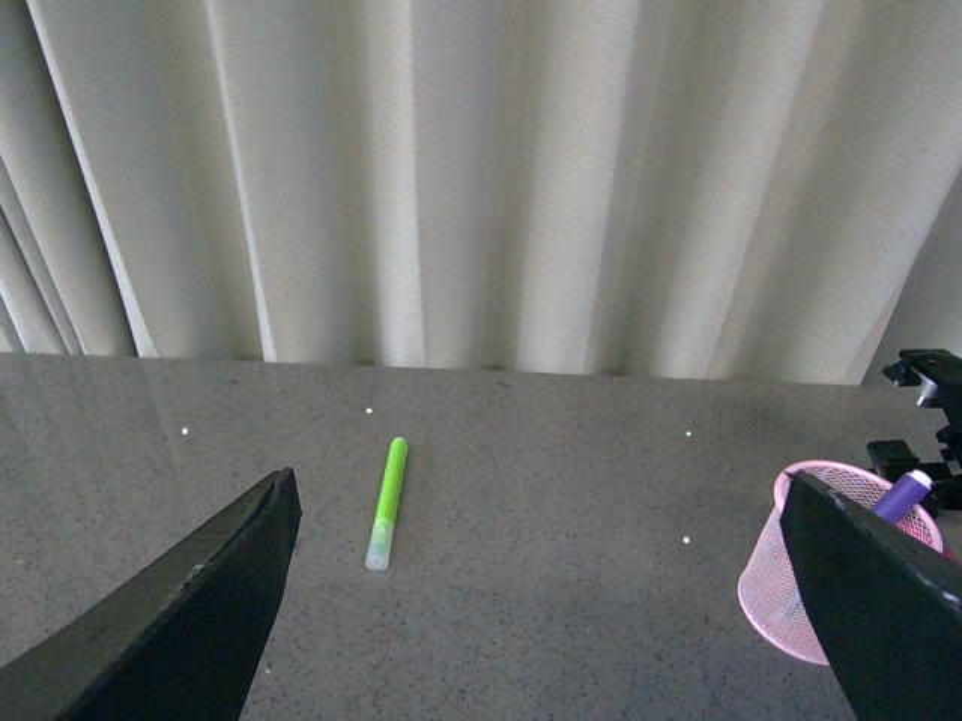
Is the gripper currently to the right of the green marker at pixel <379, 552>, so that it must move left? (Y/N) Y
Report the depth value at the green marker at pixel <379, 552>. roughly 43.3 centimetres
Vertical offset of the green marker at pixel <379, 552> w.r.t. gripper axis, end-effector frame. down by 26.2 centimetres
